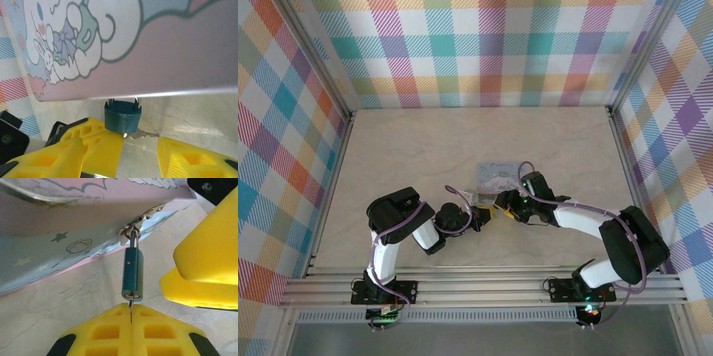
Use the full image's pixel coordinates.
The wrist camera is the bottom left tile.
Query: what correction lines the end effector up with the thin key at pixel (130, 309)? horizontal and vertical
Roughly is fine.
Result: 0.00 m to the left; 0.01 m up
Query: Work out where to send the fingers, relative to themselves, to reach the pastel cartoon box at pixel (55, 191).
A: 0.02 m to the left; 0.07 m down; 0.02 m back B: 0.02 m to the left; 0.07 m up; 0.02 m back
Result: B
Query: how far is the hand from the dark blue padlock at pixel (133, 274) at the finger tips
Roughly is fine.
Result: 0.02 m
